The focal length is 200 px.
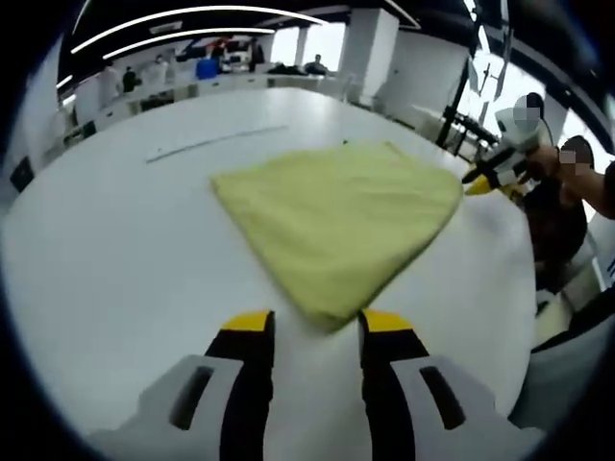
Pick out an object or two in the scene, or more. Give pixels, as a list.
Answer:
- big white bench (115, 250)

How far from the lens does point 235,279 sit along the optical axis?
0.137m

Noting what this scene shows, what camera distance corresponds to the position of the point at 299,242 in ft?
0.550

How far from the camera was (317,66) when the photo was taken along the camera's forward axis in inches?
129.81

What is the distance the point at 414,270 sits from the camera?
0.165 metres

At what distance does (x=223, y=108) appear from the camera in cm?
47.9

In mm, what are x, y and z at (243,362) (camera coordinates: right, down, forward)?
(-27, 51, 62)

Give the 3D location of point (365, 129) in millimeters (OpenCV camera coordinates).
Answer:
(127, -248, 463)

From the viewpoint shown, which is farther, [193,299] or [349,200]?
[349,200]

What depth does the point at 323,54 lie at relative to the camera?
156.50 inches

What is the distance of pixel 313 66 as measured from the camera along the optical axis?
10.782 ft

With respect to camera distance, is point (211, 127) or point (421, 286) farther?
point (211, 127)

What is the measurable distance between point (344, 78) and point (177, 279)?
2711 mm

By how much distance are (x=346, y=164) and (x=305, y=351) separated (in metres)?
0.246

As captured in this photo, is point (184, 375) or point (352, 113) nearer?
point (184, 375)

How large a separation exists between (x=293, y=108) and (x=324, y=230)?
19.54 inches

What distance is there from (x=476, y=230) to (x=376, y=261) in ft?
0.654

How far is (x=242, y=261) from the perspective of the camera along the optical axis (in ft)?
0.489
